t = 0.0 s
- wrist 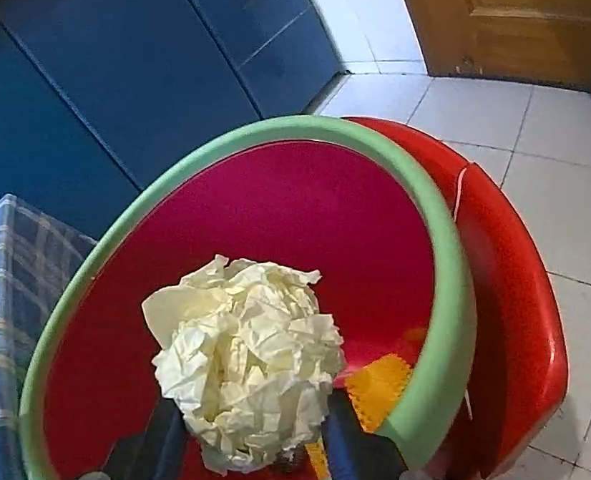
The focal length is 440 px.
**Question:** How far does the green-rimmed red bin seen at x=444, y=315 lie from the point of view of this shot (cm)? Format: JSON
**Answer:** {"estimate_cm": 14.5}

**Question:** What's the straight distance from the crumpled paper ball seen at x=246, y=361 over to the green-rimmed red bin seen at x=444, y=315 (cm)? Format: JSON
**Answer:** {"estimate_cm": 7.4}

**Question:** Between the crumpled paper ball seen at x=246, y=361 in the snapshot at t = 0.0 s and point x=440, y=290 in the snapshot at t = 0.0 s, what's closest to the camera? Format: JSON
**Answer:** {"estimate": "crumpled paper ball seen at x=246, y=361 in the snapshot at t = 0.0 s"}

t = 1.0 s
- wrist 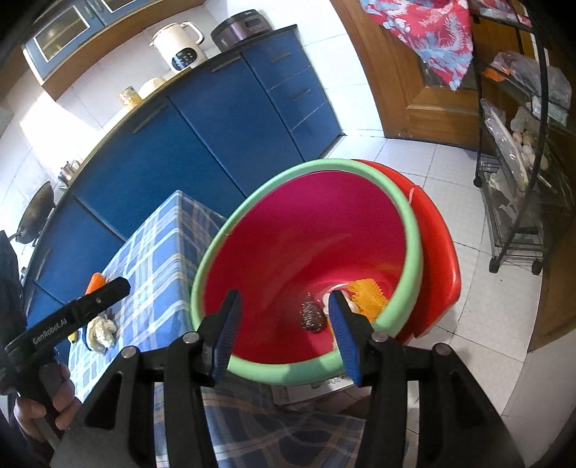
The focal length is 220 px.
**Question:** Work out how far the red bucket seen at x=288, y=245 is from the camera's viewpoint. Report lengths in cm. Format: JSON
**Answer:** {"estimate_cm": 35.2}

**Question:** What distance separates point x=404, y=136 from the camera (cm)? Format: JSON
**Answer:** {"estimate_cm": 98.6}

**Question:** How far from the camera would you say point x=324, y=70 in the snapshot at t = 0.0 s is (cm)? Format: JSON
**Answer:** {"estimate_cm": 128.6}

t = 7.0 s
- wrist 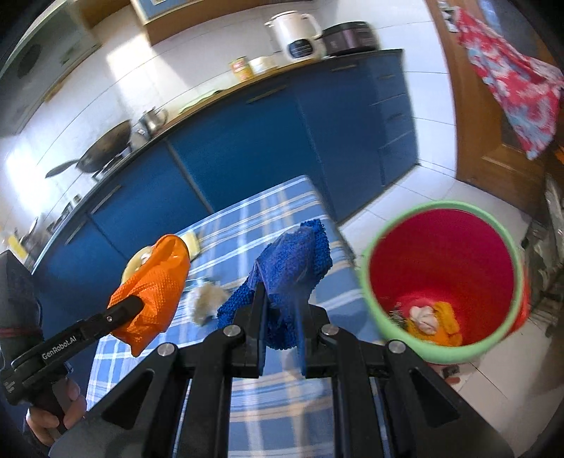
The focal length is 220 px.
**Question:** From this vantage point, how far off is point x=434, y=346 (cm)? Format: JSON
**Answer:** {"estimate_cm": 14.7}

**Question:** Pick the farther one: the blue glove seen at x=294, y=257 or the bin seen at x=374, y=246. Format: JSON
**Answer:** {"estimate": "bin"}

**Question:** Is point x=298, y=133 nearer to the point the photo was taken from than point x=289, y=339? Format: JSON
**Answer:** {"estimate": false}

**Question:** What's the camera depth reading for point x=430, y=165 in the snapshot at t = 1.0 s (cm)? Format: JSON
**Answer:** {"estimate_cm": 83.8}

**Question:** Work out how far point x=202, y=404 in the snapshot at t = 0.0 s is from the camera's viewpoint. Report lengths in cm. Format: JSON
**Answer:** {"estimate_cm": 9.8}

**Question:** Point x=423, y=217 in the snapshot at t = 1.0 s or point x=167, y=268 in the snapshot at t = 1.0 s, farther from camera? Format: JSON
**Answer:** {"estimate": "point x=167, y=268 in the snapshot at t = 1.0 s"}

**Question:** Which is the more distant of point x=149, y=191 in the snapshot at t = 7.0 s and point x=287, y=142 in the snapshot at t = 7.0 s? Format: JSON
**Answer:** {"estimate": "point x=287, y=142 in the snapshot at t = 7.0 s"}

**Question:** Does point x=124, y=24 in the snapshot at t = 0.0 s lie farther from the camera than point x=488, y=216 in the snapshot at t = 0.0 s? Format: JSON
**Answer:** {"estimate": true}

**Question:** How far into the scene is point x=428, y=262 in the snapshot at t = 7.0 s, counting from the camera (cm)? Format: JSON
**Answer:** {"estimate_cm": 34.2}

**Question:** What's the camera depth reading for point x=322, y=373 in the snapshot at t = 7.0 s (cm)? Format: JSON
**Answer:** {"estimate_cm": 6.5}

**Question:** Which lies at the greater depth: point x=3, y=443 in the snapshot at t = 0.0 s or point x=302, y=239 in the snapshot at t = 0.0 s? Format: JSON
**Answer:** {"estimate": "point x=302, y=239 in the snapshot at t = 0.0 s"}

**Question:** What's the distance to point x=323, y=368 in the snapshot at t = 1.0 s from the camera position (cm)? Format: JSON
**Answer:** {"estimate_cm": 12.5}

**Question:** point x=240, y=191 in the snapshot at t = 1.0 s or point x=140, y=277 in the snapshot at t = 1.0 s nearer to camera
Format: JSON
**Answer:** {"estimate": "point x=140, y=277 in the snapshot at t = 1.0 s"}

